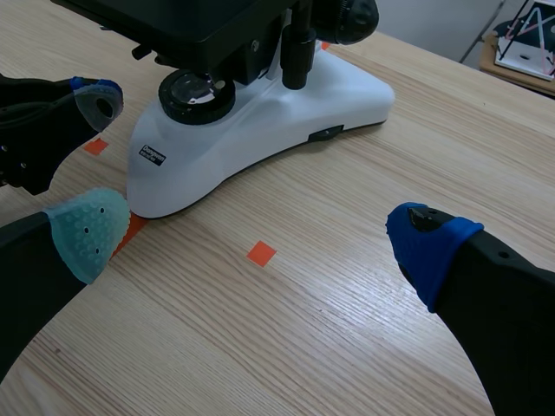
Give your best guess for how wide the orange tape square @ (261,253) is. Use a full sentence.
From the image, the width of the orange tape square @ (261,253) is estimated at 1.9 cm.

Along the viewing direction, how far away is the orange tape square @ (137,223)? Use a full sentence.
Looking through the camera, the orange tape square @ (137,223) is about 31.2 cm away.

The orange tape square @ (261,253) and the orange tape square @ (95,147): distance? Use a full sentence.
Measured point to point, the orange tape square @ (261,253) and the orange tape square @ (95,147) are 21.4 cm apart.

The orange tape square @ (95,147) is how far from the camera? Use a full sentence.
The orange tape square @ (95,147) has a depth from the camera of 35.6 cm.

